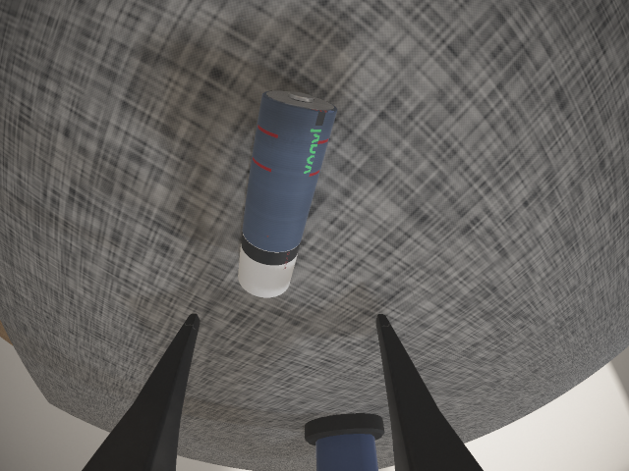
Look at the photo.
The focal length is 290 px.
The battery at (281,186) appears at a camera distance of 78 millimetres.
The point at (278,337) appears at a camera distance of 159 millimetres.
The point at (221,396) appears at a camera distance of 224 millimetres.
The point at (416,14) appears at a camera distance of 65 millimetres.
The point at (344,29) appears at a camera distance of 69 millimetres.
The point at (535,345) appears at a camera distance of 201 millimetres.
The point at (75,250) lies at roughly 117 millimetres from the camera.
